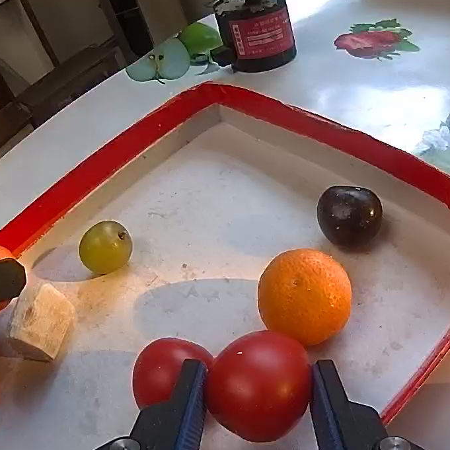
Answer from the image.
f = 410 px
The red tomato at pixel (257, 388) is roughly 2.9 cm across.
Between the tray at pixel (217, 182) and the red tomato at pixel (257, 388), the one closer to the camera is the red tomato.
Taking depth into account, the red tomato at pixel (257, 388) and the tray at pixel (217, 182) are 14.3 cm apart.
